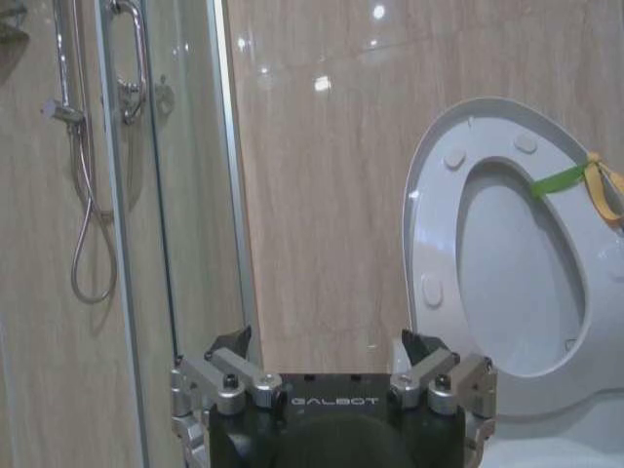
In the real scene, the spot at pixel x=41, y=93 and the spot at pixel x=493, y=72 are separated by 1.33m, point to point.
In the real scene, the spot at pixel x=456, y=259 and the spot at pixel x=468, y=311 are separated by 0.08m, point to point.
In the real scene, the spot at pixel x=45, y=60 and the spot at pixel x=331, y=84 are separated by 0.88m, point to point.
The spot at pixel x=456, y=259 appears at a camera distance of 0.59m.
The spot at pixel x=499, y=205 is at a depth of 0.61m.
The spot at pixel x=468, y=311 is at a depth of 0.59m.
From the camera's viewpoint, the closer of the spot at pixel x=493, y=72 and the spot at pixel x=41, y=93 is the spot at pixel x=493, y=72.
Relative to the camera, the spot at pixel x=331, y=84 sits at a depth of 0.89m.
